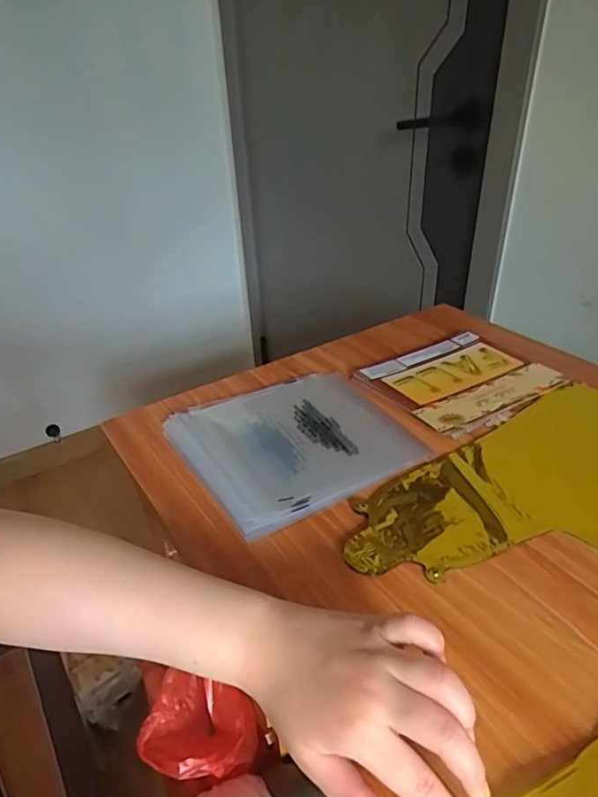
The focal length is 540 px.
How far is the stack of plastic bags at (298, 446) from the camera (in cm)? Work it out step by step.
Opposite edges: (164, 423), (430, 454)
True size ~ 28.6 cm
Size in the image = sqrt((430 - 164)**2 + (454 - 423)**2) = 268 px
Distance = focal length * true size / size in the image = 540 * 28.6 / 268 = 57.6 cm
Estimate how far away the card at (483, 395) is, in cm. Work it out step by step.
Opposite edges: (427, 425), (555, 371)
True size ~ 15.9 cm
Size in the image = sqrt((555 - 427)**2 + (425 - 371)**2) = 139 px
Distance = focal length * true size / size in the image = 540 * 15.9 / 139 = 61.8 cm
